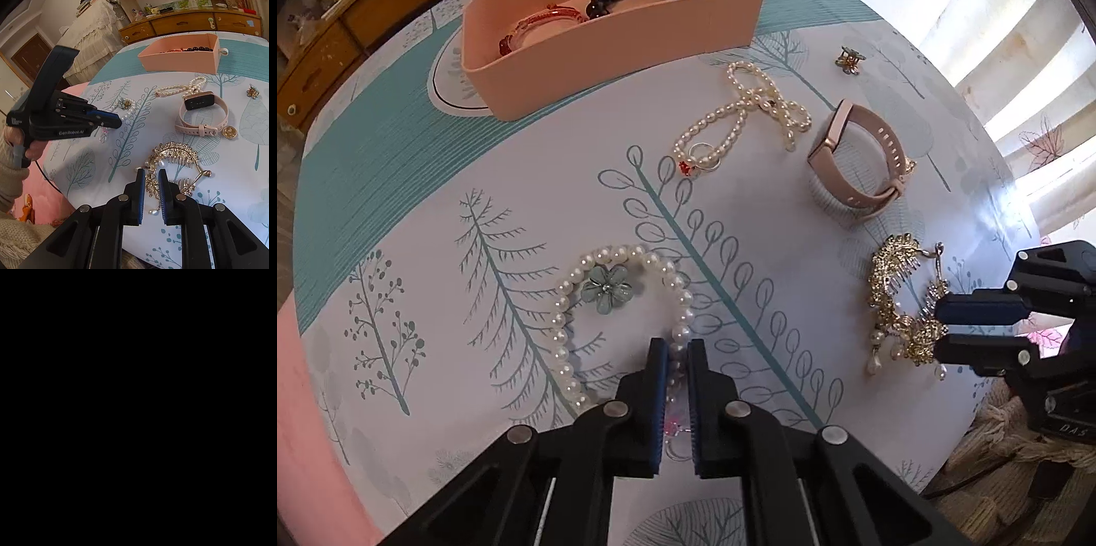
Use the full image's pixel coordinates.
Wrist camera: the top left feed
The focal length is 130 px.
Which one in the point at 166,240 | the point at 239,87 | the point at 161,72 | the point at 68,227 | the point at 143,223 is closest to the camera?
the point at 68,227

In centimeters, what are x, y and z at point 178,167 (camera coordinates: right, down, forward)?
(5.5, 4.1, 14.8)

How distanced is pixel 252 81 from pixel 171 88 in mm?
166

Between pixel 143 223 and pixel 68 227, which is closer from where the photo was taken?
pixel 68 227

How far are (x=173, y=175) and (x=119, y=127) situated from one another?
136mm

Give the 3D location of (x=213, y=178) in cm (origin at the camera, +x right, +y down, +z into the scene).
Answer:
(9.0, 5.0, 11.9)

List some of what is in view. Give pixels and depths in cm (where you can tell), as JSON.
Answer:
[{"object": "gold round brooch", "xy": [229, 132], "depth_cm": 13.0}, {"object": "gold hair comb", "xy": [174, 153], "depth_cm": 15.7}, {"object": "wooden drawer chest", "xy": [186, 22]}]

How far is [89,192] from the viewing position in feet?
0.653

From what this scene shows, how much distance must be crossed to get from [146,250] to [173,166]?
11.8 centimetres

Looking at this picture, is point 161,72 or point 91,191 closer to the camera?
point 91,191

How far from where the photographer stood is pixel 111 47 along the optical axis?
103.2 cm

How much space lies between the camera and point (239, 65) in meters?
0.174

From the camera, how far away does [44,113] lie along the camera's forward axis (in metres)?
0.117

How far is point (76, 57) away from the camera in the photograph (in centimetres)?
136.5

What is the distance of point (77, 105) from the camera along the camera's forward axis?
18.6 centimetres

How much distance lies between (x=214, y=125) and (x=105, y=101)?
263 mm

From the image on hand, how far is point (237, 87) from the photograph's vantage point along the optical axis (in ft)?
0.511

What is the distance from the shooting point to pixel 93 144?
254mm
